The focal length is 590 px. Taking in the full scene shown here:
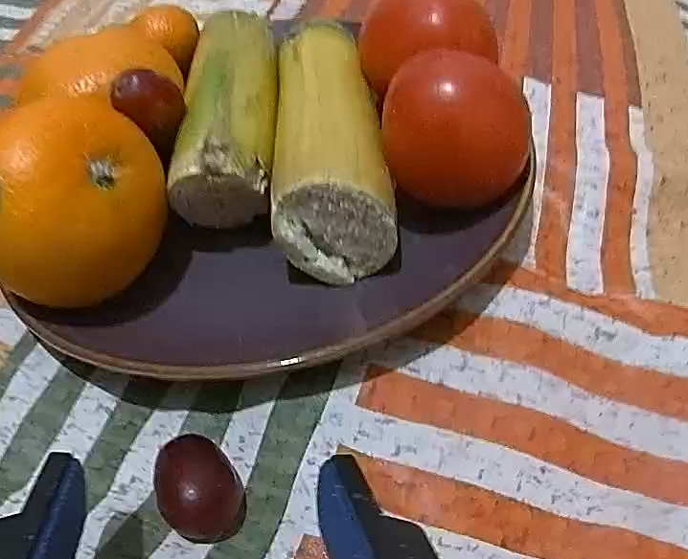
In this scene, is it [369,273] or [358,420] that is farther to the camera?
[369,273]

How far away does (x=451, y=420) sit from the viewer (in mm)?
147

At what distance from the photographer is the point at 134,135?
0.531ft

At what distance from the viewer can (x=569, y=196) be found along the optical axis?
0.659 feet

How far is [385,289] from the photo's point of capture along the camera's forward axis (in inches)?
6.32

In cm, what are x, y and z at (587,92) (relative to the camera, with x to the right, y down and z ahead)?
(11.0, -8.1, 23.6)

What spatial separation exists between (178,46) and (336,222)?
12.7 centimetres

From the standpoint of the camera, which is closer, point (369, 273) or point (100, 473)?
point (100, 473)

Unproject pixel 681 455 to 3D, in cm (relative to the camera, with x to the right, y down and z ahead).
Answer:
(9.7, 4.4, 14.1)

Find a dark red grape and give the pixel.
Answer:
[197, 488]

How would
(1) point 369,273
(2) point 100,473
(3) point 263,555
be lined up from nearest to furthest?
(3) point 263,555 < (2) point 100,473 < (1) point 369,273

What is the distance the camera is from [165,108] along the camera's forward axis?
177 millimetres

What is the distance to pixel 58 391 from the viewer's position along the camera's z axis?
15.9 centimetres

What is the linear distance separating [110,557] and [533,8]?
0.304 meters

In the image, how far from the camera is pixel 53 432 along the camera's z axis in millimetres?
151

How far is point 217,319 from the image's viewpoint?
0.547ft

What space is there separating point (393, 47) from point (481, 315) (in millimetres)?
92
